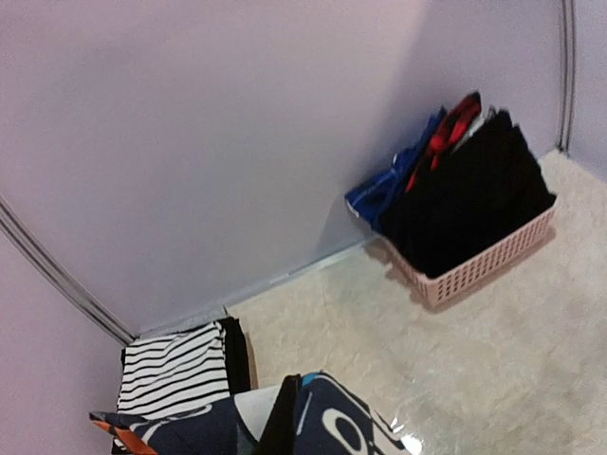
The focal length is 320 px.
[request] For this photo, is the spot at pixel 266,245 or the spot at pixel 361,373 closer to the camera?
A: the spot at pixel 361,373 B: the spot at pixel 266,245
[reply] A
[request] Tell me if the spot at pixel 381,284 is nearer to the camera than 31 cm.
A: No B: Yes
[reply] A
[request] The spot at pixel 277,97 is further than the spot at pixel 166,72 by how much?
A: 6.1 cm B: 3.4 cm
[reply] A
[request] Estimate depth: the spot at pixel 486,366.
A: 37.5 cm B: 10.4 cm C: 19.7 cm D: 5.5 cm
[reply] A
